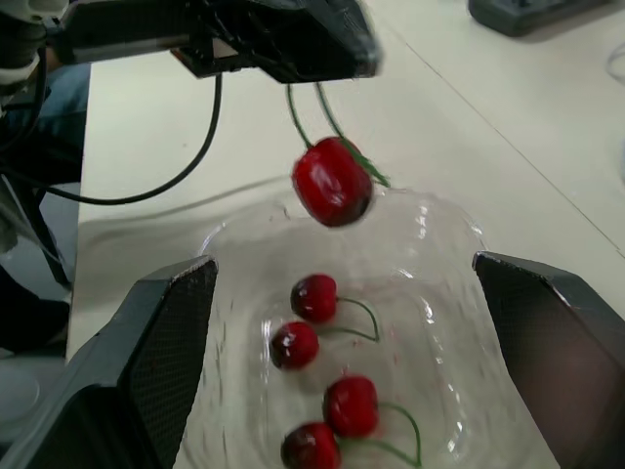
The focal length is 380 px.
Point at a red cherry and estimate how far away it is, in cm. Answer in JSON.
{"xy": [333, 186], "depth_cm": 11.3}
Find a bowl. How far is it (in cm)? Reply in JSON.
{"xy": [400, 261], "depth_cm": 27.9}
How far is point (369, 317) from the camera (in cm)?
25.3
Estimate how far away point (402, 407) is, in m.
0.218
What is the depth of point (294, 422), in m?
0.219
